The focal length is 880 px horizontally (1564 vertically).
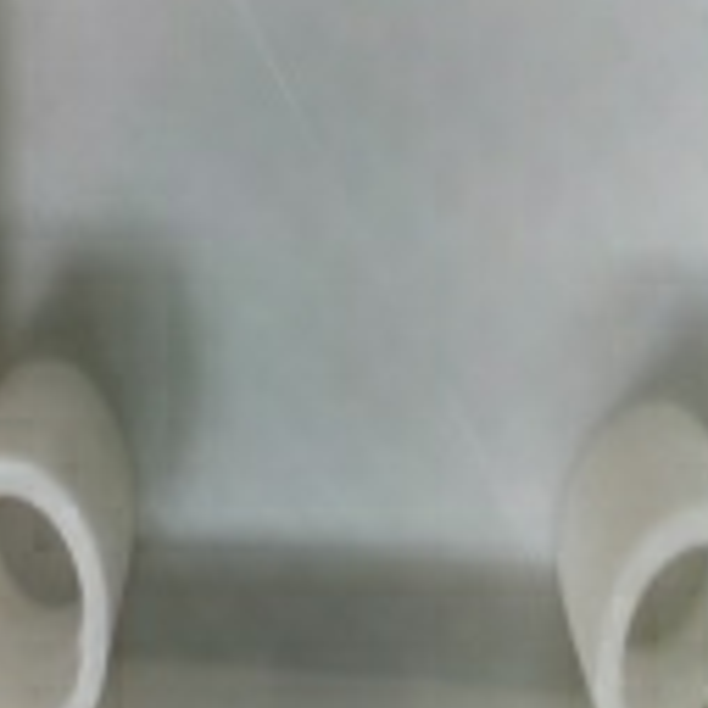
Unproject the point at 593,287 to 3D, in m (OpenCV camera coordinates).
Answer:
(0.043, -0.007, 0.165)

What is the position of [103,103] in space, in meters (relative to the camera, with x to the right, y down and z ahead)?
(-0.044, -0.025, 0.152)

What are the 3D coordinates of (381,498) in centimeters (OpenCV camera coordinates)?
(0.5, 1.6, 17.0)

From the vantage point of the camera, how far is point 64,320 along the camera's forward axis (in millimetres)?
159

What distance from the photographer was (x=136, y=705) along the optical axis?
162 mm

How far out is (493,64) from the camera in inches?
6.14

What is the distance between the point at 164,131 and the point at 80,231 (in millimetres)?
19

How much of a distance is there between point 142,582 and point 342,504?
0.04m

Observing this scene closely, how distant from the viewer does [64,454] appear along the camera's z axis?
143mm

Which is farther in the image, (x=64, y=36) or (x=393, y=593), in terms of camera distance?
(x=393, y=593)

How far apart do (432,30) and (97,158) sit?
0.199ft

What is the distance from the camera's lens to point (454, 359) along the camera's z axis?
16.6cm

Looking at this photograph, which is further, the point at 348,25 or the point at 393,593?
the point at 393,593

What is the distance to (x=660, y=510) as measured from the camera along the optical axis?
15.0cm

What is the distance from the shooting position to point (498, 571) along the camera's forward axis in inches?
6.88

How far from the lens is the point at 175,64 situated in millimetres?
152

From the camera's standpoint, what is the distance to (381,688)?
0.568 feet

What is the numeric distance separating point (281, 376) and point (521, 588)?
5.2 centimetres

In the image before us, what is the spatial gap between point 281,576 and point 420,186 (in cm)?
5.0
